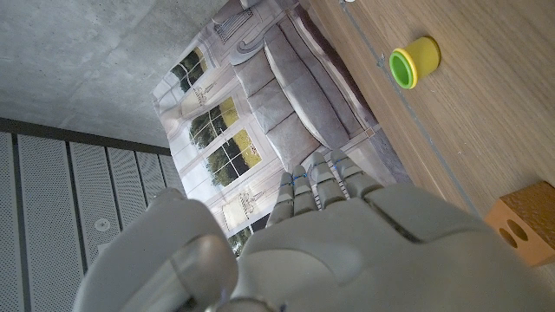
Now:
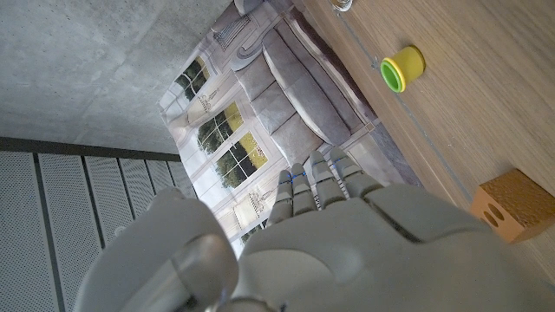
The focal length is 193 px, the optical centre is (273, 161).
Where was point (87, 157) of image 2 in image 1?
[72, 143]
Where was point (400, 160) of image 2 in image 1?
[399, 169]
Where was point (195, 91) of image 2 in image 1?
[191, 83]
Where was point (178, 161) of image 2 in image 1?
[168, 155]
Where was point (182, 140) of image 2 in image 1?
[174, 133]
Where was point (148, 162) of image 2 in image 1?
[138, 154]
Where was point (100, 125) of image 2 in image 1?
[88, 110]
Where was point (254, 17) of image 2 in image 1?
[257, 11]
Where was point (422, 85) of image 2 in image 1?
[434, 83]
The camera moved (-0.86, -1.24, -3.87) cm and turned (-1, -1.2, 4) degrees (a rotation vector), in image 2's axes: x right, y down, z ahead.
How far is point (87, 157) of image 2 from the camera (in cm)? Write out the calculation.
Match in image 1: (72, 143)
Lens distortion: small
Without the rotation = (72, 143) rotated by (1, 1.2, -4) degrees = (79, 154)
Disparity in x = 79 - 87 = -8 px, too small to triangulate
Depth by eye ≈ 125.6 cm
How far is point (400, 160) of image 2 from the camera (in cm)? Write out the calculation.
Match in image 1: (399, 169)
Lens distortion: small
Without the rotation = (399, 169) rotated by (1, 1.2, -4) degrees = (405, 157)
Disparity in x = 405 - 400 = 5 px, too small to triangulate
Depth by eye ≈ 64.1 cm
